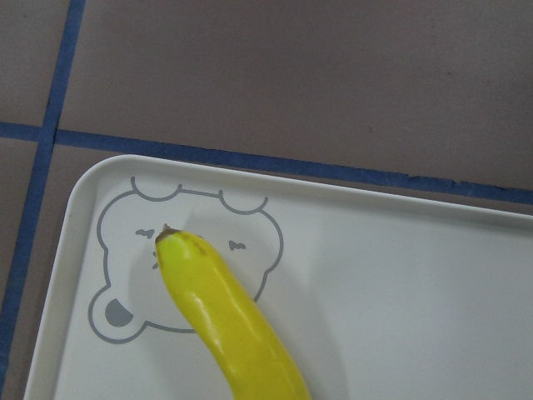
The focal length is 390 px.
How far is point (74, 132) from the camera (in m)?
0.244
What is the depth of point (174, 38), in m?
0.259
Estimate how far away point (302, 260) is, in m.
0.241
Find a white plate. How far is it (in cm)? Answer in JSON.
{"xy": [396, 297], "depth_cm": 24.1}
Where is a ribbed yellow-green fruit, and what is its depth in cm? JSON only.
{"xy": [260, 370], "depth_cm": 19.7}
